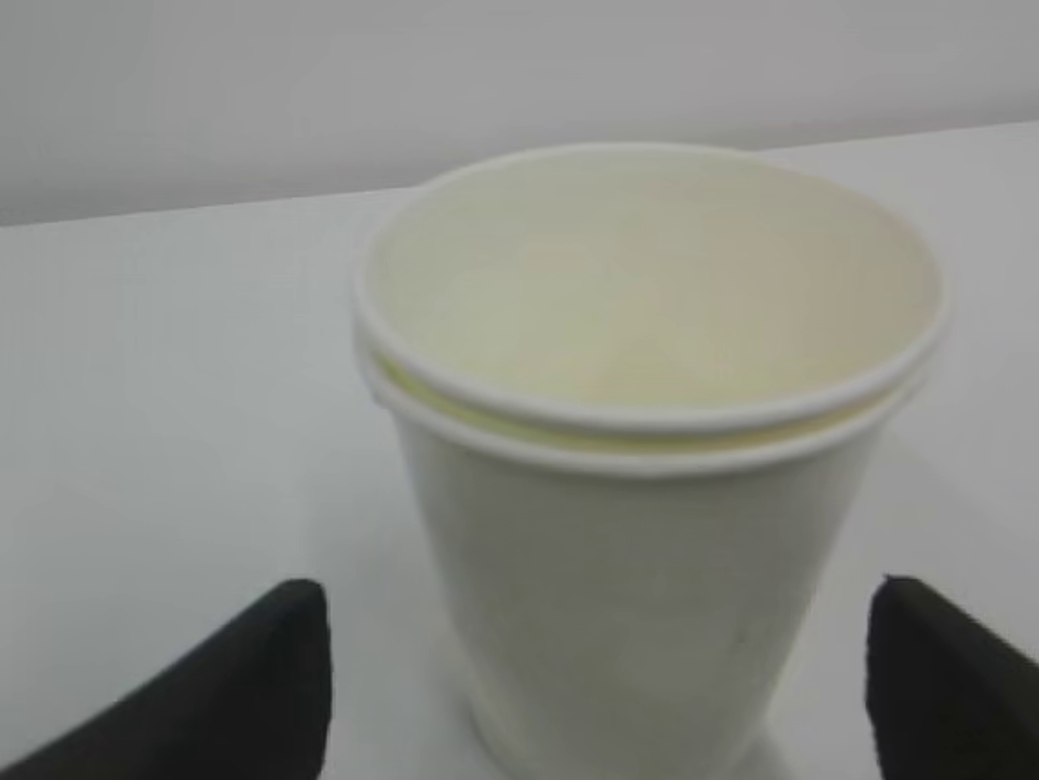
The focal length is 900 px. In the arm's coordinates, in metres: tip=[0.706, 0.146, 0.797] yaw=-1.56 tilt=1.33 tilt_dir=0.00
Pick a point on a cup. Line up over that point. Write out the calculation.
Cup: at (640, 355)
Spot straight below the gripper: (590, 746)
Gap right in the picture ~ 0.006 m
Gap up in the picture ~ 0.050 m
Picture right, in the arm's axes = (cos(yaw), sin(yaw)) = (cos(-1.56), sin(-1.56)) = (0.011, -1.000)
Picture up, in the arm's axes = (-sin(yaw), cos(yaw)) = (1.000, 0.011)
Move = gap right * picture right + gap up * picture up = 0.006 * (0.011, -1.000) + 0.050 * (1.000, 0.011) = (0.050, -0.005) m
Goal = tip + move = (0.706, 0.146) + (0.050, -0.005) = (0.756, 0.141) m
Distance to move = sqrt(0.050**2 + (-0.005)**2) = 0.050 m
Lined up before moving (within 0.02 m)? 0.050 >= 0.02, so no
